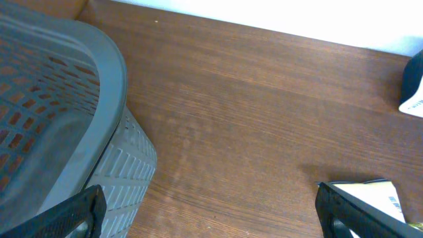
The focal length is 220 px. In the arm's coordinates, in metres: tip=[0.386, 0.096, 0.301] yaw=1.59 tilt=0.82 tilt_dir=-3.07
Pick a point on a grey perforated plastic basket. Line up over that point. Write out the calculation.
Grey perforated plastic basket: at (60, 99)
Where the gripper would land: (221, 200)
Offset right in the picture: about -0.281 m
Offset up in the picture: about 0.162 m
Picture right, in the arm's axes = (cos(yaw), sin(yaw)) = (cos(1.59), sin(1.59)) = (-0.019, 1.000)
Picture up, in the arm's axes = (-sin(yaw), cos(yaw)) = (-1.000, -0.019)
Move = offset right * picture right + offset up * picture up = -0.281 * (-0.019, 1.000) + 0.162 * (-1.000, -0.019) = (-0.157, -0.284) m
New position = tip + move = (0.386, 0.096) + (-0.157, -0.284) = (0.229, -0.188) m
Distance to move = sqrt((-0.157)^2 + (-0.284)^2) = 0.325 m
Already lined up (within 0.02 m)? 0.325 >= 0.02, so no
